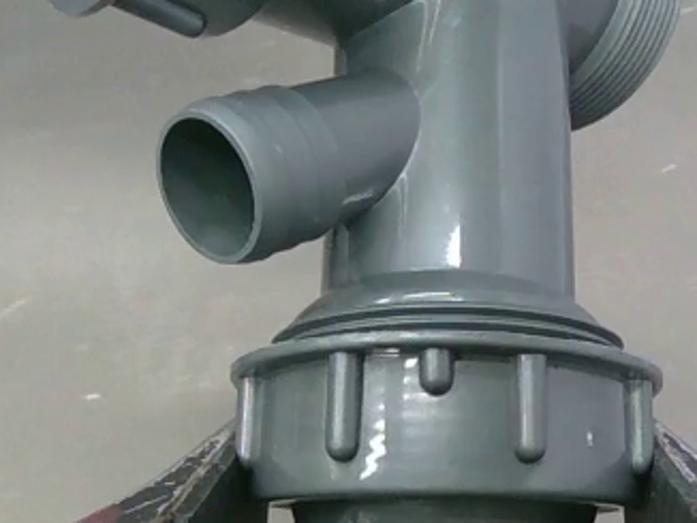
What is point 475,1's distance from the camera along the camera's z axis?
135 millimetres

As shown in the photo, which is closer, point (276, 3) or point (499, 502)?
point (499, 502)

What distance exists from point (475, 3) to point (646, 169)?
0.303 meters

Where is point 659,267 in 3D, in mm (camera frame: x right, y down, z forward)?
(145, 2, 376)

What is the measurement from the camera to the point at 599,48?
16.1 centimetres

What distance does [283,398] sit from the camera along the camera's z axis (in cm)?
12.0

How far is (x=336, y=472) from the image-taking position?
0.110 meters

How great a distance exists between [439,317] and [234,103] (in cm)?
4.0

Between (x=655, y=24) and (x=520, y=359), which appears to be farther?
(x=655, y=24)

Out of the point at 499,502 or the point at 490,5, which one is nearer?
the point at 499,502

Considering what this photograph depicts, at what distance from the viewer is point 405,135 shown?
129 mm

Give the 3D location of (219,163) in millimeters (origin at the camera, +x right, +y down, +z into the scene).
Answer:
(-18, -14, 128)

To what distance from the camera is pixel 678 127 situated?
1.403ft

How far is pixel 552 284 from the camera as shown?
4.97 inches

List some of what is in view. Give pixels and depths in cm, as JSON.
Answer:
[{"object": "ridged collar nut", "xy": [443, 428], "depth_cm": 10.8}]

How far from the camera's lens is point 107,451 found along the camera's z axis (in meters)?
0.316

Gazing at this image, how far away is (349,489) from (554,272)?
47 millimetres

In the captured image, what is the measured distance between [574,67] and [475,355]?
3.01 inches
